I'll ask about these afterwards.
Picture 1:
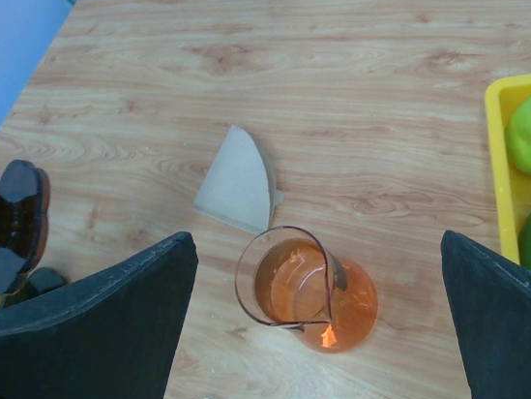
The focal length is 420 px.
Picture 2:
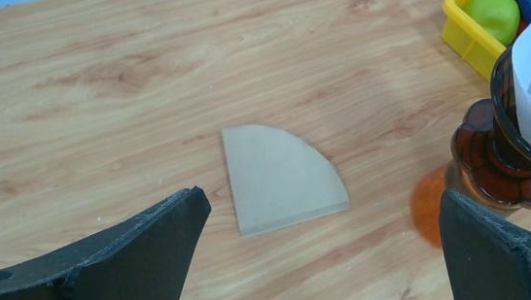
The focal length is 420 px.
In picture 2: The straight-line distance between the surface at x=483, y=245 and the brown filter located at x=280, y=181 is 33 centimetres.
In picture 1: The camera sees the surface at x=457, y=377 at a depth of 33 centimetres.
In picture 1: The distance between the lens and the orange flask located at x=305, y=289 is 36 centimetres.
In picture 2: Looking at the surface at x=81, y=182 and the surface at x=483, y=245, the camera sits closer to the surface at x=483, y=245.
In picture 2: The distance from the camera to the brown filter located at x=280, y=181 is 43 centimetres.
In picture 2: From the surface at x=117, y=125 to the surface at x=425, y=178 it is 34 centimetres.
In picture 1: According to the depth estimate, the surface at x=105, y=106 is 69 centimetres from the camera.
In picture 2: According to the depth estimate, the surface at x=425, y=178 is 44 centimetres from the camera.
